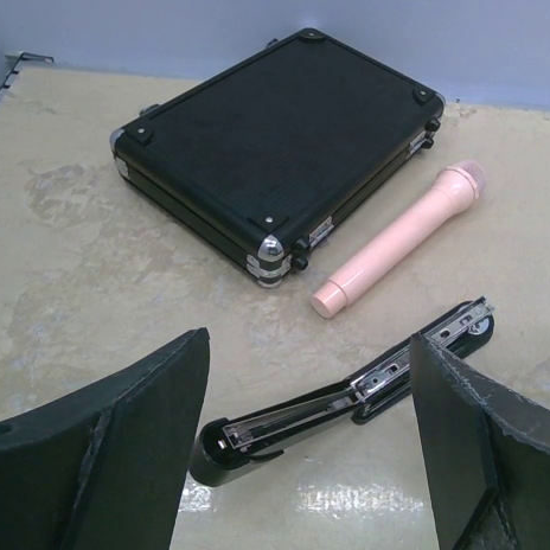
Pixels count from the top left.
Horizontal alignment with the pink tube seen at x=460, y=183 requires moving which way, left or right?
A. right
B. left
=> A
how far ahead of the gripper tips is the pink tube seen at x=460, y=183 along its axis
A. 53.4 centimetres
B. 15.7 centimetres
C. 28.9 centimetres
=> C
